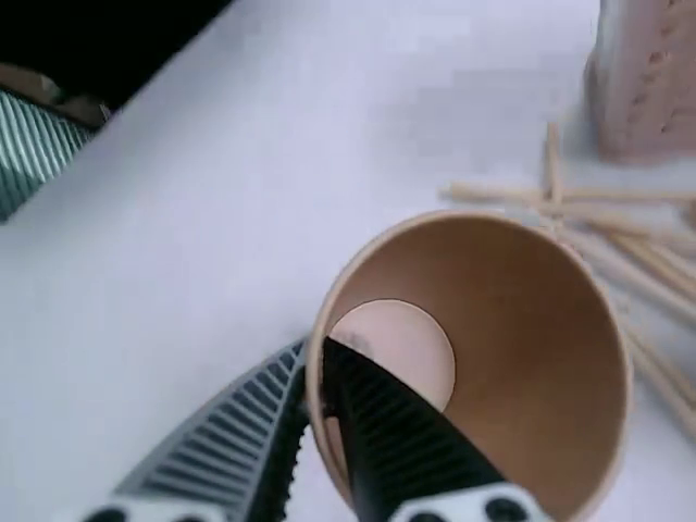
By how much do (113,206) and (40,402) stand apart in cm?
17.3

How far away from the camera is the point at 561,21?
0.275m

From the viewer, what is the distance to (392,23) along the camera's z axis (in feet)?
1.041

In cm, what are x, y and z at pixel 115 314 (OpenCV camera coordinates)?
(-18.2, 4.1, 38.5)

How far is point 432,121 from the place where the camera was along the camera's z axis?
300 mm

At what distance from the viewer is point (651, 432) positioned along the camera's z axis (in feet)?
0.776

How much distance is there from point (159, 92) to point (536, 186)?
298 mm

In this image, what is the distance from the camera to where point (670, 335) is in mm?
238

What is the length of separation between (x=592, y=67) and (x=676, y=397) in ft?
0.552

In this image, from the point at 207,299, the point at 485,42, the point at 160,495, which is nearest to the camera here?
the point at 160,495

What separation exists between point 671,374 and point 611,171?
4.13 inches

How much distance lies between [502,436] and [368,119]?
21.8 centimetres

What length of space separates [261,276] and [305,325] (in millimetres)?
48

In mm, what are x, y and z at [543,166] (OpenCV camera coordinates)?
(106, -52, 271)

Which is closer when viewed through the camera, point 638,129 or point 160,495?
point 160,495

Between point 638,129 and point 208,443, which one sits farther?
point 638,129

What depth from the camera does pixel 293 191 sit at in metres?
0.334

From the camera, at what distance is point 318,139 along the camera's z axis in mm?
331

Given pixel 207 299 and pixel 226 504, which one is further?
pixel 207 299

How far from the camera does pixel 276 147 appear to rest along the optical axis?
34.4 cm

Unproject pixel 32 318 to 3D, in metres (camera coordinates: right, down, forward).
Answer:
(-0.272, 0.048, 0.423)

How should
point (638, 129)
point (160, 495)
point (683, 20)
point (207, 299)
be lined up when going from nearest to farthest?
1. point (160, 495)
2. point (683, 20)
3. point (638, 129)
4. point (207, 299)

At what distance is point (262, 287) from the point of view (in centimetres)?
33.5
